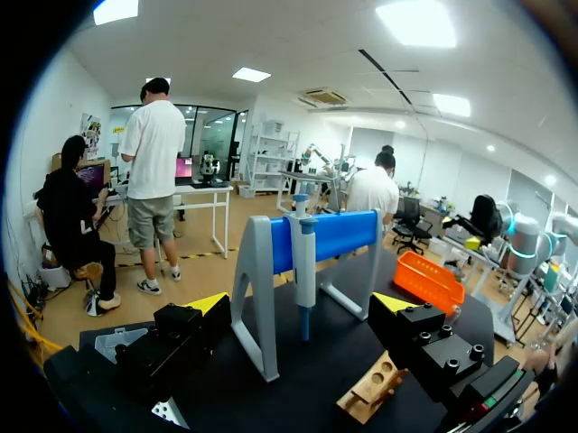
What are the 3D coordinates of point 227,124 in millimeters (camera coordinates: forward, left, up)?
(4858, 2124, 3012)

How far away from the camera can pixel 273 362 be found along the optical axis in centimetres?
24.4

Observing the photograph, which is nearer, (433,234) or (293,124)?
(433,234)

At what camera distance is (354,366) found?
300mm

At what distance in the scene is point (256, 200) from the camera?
4038 mm

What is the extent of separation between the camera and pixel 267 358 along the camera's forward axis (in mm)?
236

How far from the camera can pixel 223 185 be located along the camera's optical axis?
165.8 cm

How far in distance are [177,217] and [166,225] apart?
1.616 m

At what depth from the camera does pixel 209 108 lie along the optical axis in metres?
4.293

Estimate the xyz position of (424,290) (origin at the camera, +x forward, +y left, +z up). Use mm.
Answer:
(521, -423, -220)

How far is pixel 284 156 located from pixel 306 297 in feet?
16.299

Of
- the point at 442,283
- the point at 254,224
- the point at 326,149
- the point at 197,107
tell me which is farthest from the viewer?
the point at 326,149

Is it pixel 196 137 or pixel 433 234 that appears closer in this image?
pixel 433 234

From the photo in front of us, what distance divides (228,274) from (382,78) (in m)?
3.296

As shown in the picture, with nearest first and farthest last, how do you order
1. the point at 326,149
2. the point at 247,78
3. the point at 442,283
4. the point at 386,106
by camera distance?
the point at 442,283, the point at 247,78, the point at 386,106, the point at 326,149

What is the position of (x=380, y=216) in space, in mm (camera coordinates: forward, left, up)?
(390, -178, 22)

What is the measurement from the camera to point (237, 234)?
242.9 centimetres

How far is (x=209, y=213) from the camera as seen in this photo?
2.930 m

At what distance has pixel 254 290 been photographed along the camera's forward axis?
22.3 cm

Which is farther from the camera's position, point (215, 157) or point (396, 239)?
point (215, 157)

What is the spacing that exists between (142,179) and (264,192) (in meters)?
3.898

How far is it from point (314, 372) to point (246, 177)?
4.788 meters

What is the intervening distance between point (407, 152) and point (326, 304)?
5.511m
